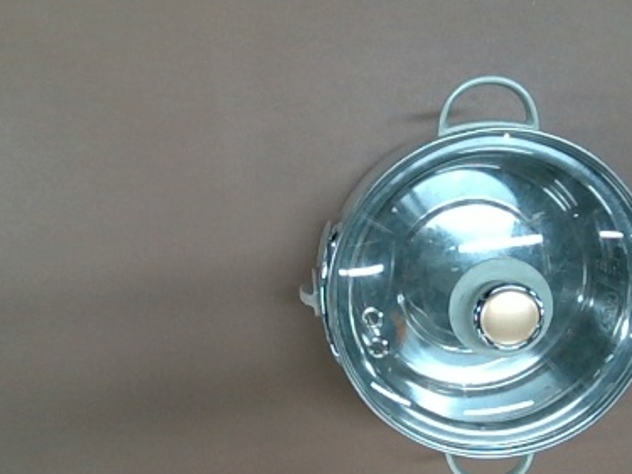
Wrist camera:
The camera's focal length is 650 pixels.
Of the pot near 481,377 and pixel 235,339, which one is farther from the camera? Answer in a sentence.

Pixel 235,339 is more distant.

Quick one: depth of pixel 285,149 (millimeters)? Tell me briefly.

Around 589 mm.

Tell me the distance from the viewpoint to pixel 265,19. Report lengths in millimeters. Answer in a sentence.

It's about 580 mm away.

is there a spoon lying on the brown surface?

no, there's no spoon

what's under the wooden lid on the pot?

the lid is actually clear glass, not wood, and the pot looks empty.

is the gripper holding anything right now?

no gripper in view, so can't tell

